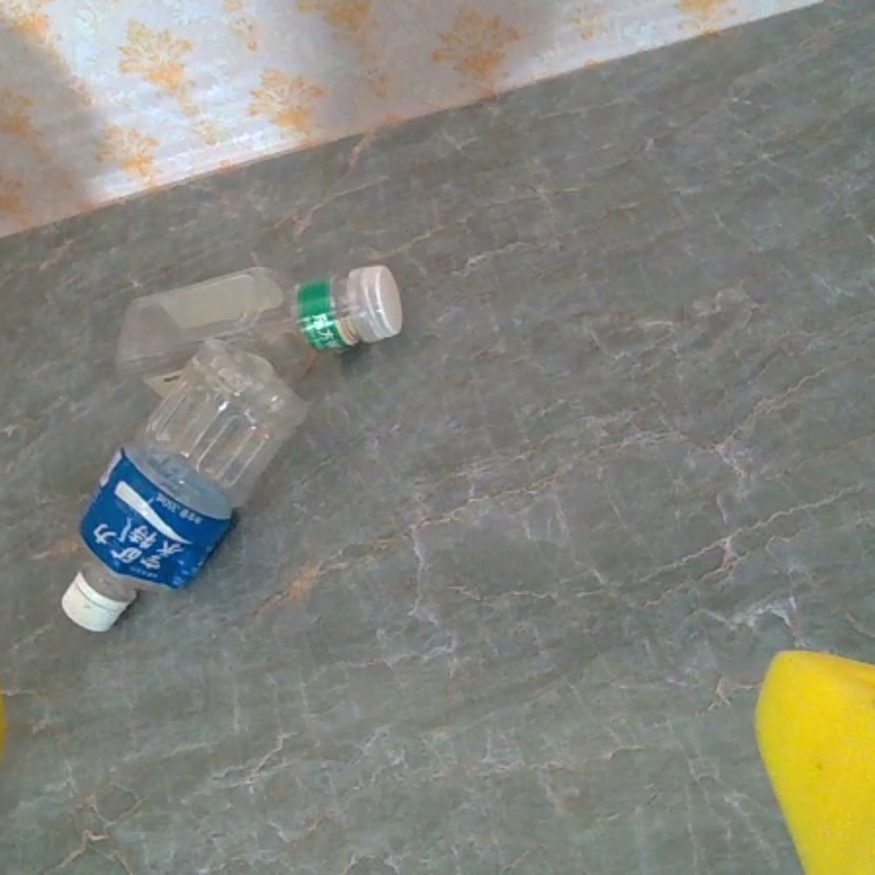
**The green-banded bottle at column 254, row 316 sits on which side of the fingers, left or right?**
Left.

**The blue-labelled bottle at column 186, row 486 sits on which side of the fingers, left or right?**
Left.

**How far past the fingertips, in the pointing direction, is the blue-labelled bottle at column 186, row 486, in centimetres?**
Still 24.9 cm.

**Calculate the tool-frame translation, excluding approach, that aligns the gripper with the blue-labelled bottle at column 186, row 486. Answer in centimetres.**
Go 9.4 cm to the left and 12.9 cm down.

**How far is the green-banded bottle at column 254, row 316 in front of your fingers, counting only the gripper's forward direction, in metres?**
0.328 m along the approach axis.

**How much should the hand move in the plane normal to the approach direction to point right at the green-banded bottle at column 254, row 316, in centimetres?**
Aligning the claw with the green-banded bottle at column 254, row 316 in the gripper's own frame takes 6.7 cm to the left and 6.9 cm down.

